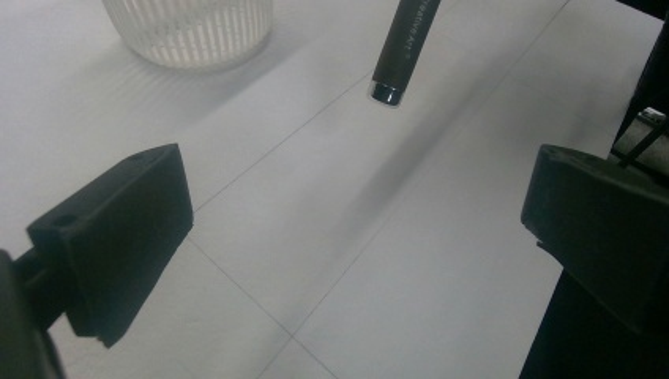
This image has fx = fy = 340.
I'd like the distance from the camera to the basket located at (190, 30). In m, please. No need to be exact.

0.24 m

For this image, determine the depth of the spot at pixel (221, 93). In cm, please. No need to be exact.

26 cm

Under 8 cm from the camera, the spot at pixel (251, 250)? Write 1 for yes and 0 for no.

0

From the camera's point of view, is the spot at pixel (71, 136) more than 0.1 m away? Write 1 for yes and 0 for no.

1

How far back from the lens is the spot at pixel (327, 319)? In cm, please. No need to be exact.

19 cm

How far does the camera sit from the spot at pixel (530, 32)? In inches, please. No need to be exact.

15 in

